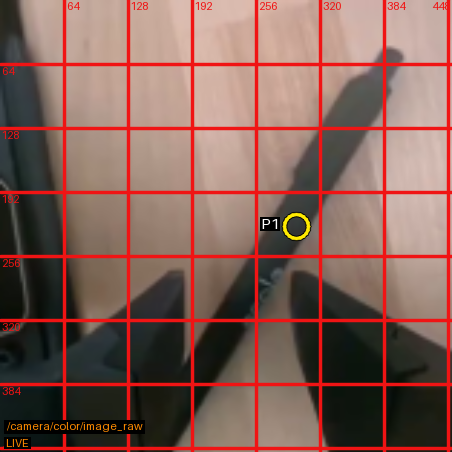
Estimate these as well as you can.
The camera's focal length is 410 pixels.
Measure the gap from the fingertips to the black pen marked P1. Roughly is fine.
0.02 metres
